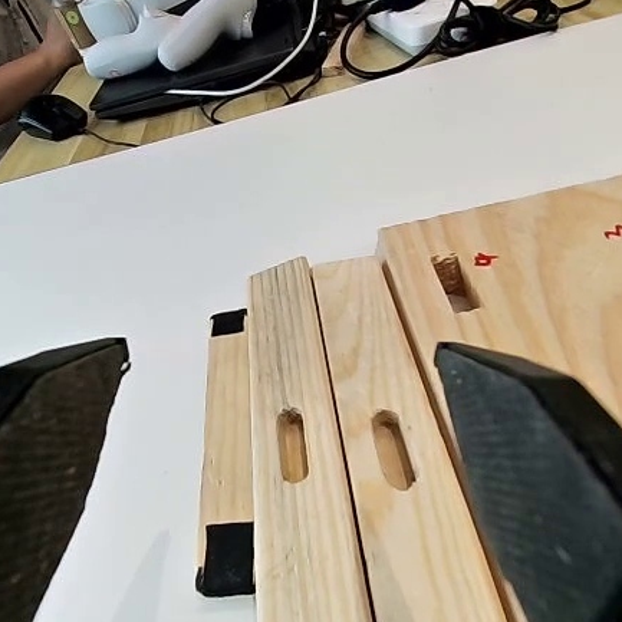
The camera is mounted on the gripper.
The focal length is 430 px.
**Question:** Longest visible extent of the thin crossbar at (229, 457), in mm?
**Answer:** 131 mm.

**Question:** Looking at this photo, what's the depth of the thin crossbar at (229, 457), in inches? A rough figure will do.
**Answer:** Estimated at 7 in.

